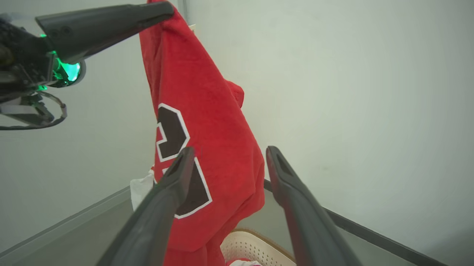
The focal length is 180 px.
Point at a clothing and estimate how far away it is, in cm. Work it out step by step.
Position in the image: (196, 99)
Edge pixels: (156, 142), (251, 132)
Span in the image = √((251 - 156)² + (142 - 132)²) = 96 px
True span ≈ 8.1 cm
Distance = focal length · true span / span in the image = 180 · 8.1 / 96 = 15.2 cm
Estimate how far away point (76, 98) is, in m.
0.528
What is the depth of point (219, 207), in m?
0.163
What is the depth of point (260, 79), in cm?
62.0
